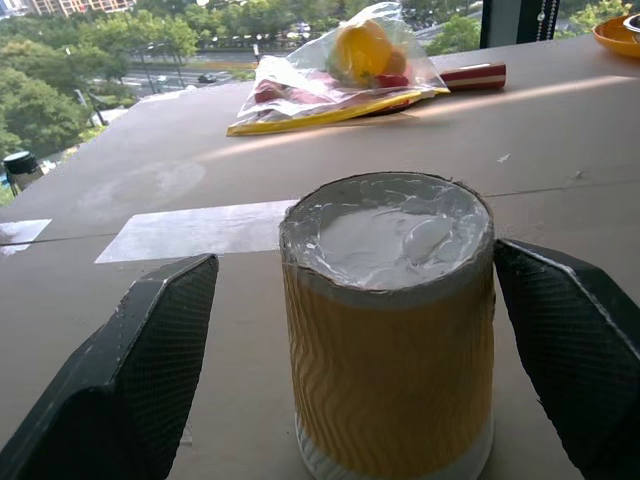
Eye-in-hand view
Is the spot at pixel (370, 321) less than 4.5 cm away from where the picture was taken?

no

